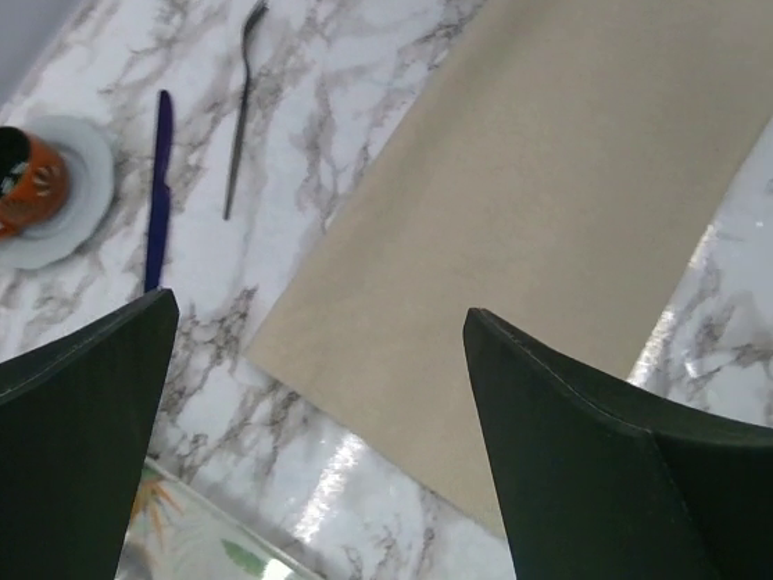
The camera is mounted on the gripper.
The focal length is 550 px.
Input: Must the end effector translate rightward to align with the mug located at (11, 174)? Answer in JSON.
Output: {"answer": false}
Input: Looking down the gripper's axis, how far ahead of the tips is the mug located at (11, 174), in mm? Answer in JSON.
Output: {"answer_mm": 282}
